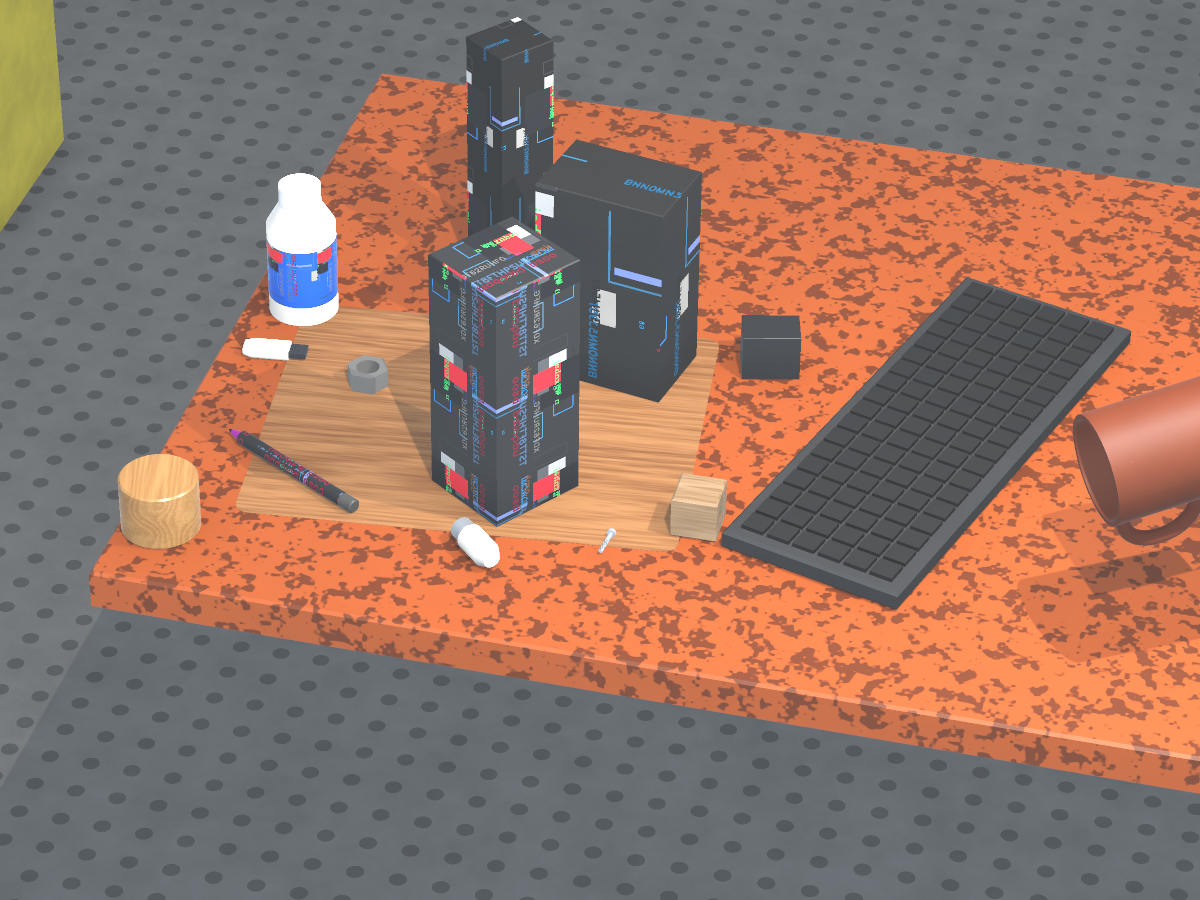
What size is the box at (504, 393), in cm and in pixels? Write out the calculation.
Real size ≈ 20.2 cm
Edge pixels: (504, 220), (504, 522)
Size in the image = 522 - 220 = 302 px
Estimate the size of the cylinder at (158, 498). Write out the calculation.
Real size ≈ 6.4 cm
Edge pixels: (156, 454), (162, 548)
Size in the image = √((162 - 156)² + (548 - 454)²) = 94 px
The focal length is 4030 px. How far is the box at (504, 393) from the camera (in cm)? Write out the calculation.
Distance from the camera = focal length × real size / size in the image = 4030 × 20.2 / 302 = 269.6 cm
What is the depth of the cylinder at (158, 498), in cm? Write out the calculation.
Distance from the camera = focal length × real size / size in the image = 4030 × 6.4 / 94 = 274.4 cm
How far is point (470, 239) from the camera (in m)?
2.620
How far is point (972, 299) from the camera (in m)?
2.867
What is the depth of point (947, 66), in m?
4.537
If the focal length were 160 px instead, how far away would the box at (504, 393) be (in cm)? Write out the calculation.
Distance from the camera = focal length × real size / size in the image = 160 × 20.2 / 302 = 10.7 cm
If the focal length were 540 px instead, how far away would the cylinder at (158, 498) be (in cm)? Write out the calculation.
Distance from the camera = focal length × real size / size in the image = 540 × 6.4 / 94 = 36.8 cm
